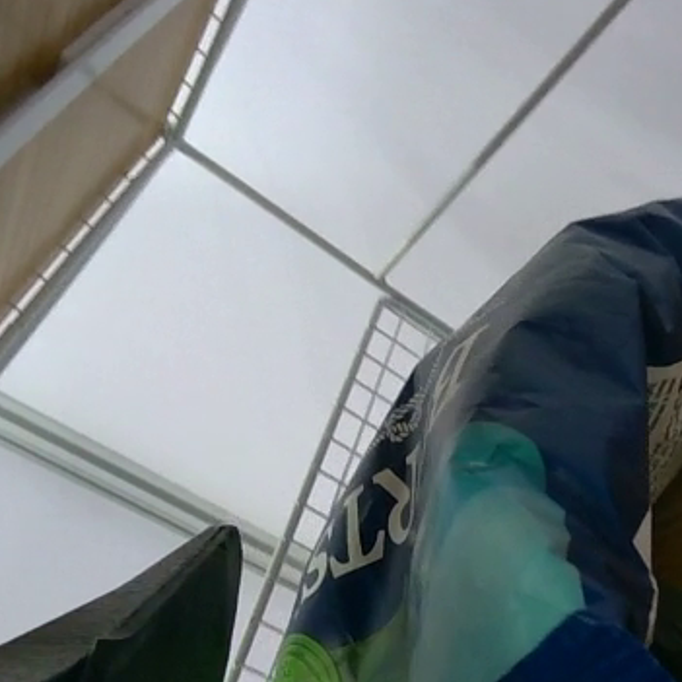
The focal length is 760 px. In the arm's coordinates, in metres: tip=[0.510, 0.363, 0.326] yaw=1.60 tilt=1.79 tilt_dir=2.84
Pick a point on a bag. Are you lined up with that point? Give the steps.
Bag: pixel (548, 560)
Going straight down, the gripper lands at: (391, 548)
Offset right in the picture ≈ 0.045 m
Offset up in the picture ≈ -0.065 m
Picture right, in the arm's axes = (cos(yaw), sin(yaw)) = (cos(1.60), sin(1.60)) = (-0.029, 1.000)
Picture up, in the arm's axes = (-sin(yaw), cos(yaw)) = (-1.000, -0.029)
Move = offset right × picture right + offset up × picture up = 0.045 × (-0.029, 1.000) + (-0.065) × (-1.000, -0.029) = (0.064, 0.047) m
New position = tip + move = (0.510, 0.363) + (0.064, 0.047) = (0.574, 0.410) m
Length of the move = √(0.064² + 0.047²) = 0.079 m
Lined up (within 0.02 m)? 0.079 ≥ 0.02, so no
